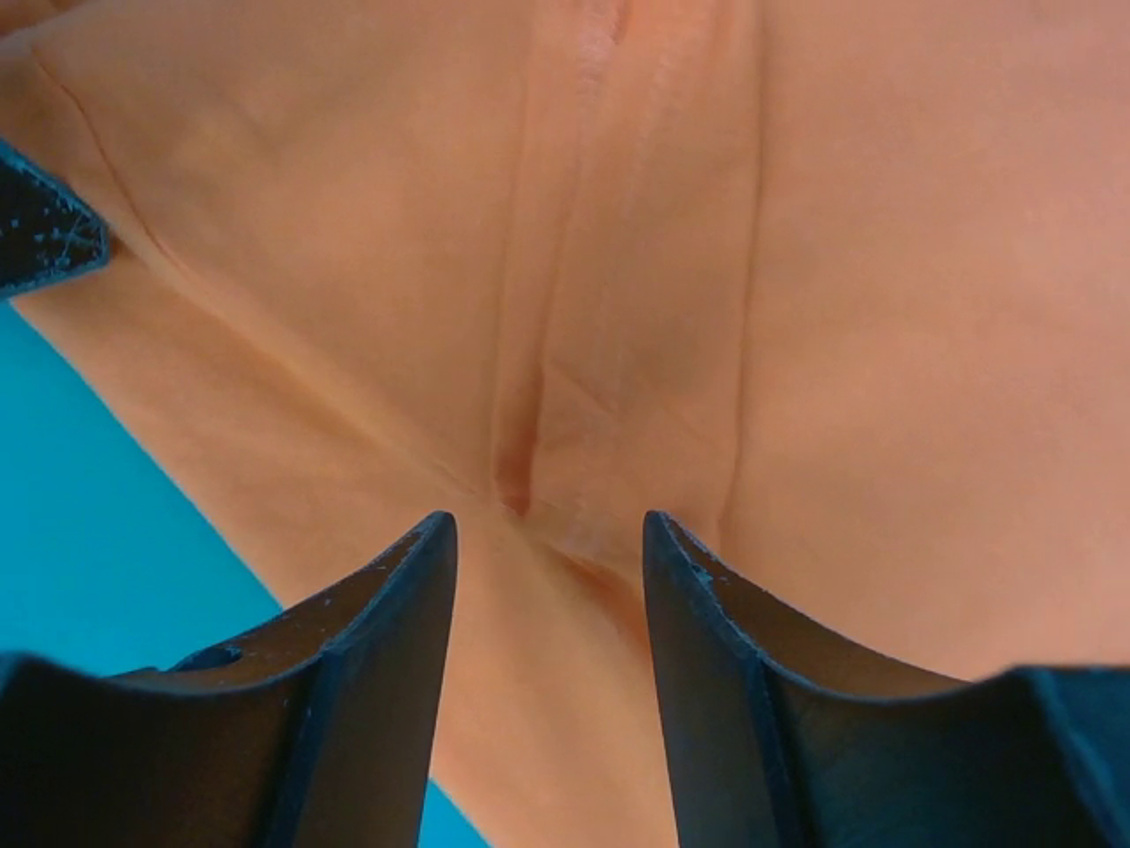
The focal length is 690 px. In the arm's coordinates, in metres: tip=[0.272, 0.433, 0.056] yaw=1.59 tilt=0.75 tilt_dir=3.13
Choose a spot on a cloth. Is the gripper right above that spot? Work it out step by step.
Cloth: at (542, 269)
Spot straight below the gripper: (545, 491)
Error right in the picture ≈ -0.001 m
Error up in the picture ≈ 0.057 m
Picture right, in the arm's axes = (cos(yaw), sin(yaw)) = (cos(1.59), sin(1.59)) = (-0.019, 1.000)
Picture up, in the arm's axes = (-sin(yaw), cos(yaw)) = (-1.000, -0.019)
Move = error right × picture right + error up × picture up = -0.001 × (-0.019, 1.000) + 0.057 × (-1.000, -0.019) = (-0.057, -0.002) m
New position = tip + move = (0.272, 0.433) + (-0.057, -0.002) = (0.215, 0.431) m
Length of the move = √((-0.057)² + (-0.002)²) = 0.057 m
Lined up (within 0.02 m)? 0.057 ≥ 0.02, so no
